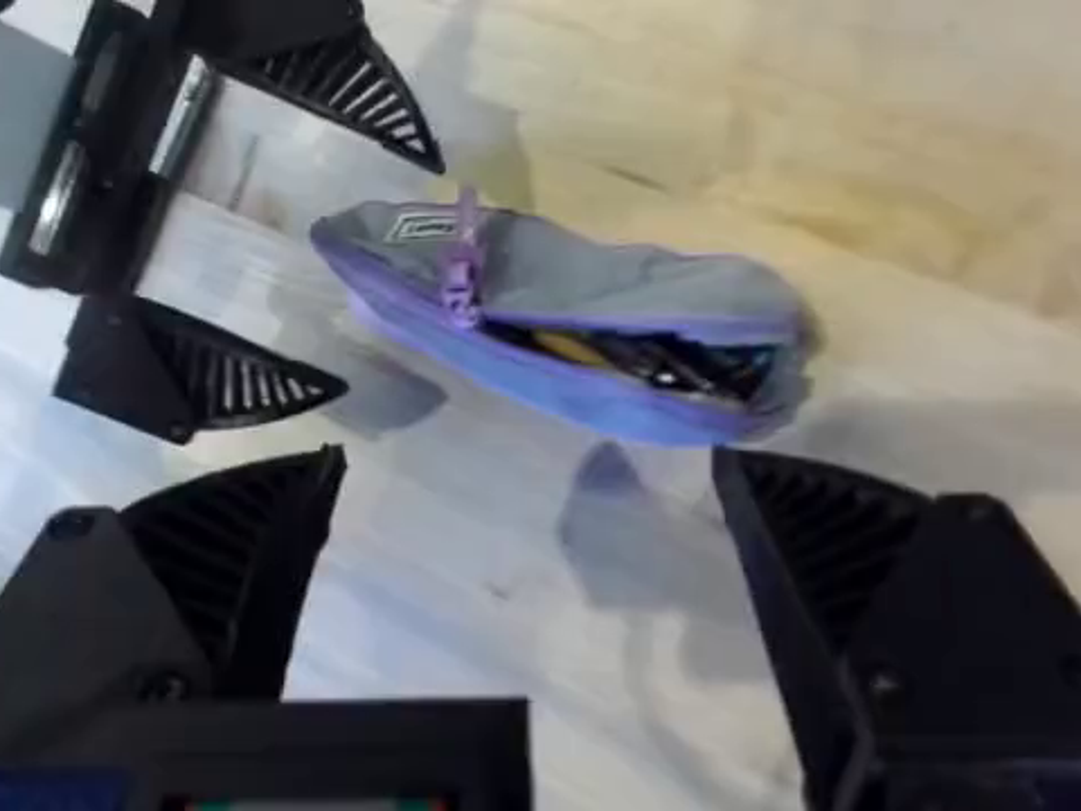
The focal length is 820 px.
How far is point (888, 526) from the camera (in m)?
0.141
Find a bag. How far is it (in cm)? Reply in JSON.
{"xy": [640, 339], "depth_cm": 31.4}
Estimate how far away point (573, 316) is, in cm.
30.6
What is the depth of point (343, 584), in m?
0.435
